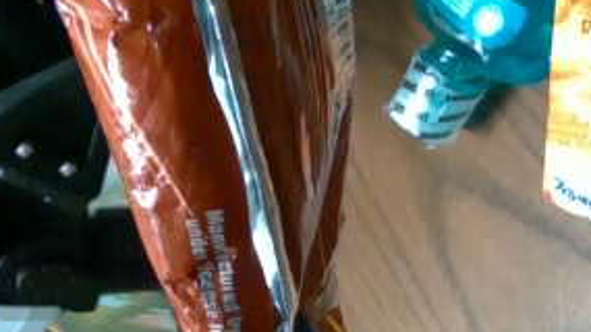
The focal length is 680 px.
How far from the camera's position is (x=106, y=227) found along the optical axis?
45.0 centimetres

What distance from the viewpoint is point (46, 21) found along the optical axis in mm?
327

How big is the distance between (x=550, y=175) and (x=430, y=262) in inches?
3.97

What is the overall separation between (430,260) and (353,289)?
0.200 ft

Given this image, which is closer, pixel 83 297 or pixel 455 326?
pixel 455 326

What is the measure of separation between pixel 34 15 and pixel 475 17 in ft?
0.698

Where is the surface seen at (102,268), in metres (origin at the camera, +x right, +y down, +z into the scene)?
(-0.127, 0.067, 0.436)

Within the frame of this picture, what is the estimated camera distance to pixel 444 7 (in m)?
0.261

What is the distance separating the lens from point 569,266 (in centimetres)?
26.2

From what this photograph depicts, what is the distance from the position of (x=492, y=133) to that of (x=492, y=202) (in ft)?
0.094

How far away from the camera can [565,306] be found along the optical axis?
26.3 centimetres

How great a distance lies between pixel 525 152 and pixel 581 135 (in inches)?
2.55

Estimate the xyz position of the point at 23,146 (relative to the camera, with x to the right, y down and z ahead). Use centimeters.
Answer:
(-11.1, -0.8, 26.5)

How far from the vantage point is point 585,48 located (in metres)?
0.207

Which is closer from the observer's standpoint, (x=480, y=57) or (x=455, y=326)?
(x=480, y=57)

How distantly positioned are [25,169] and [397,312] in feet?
0.619

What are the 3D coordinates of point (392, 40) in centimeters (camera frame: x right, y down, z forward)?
(4.9, -6.4, 34.6)

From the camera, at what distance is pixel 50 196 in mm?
284

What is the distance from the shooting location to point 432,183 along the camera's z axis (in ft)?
1.052

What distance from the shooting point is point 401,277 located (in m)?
0.338

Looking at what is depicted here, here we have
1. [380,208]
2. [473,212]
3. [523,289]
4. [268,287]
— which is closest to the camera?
[268,287]

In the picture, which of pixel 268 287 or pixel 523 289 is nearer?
pixel 268 287

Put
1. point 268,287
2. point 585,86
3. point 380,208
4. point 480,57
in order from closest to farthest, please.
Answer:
point 268,287 → point 585,86 → point 480,57 → point 380,208
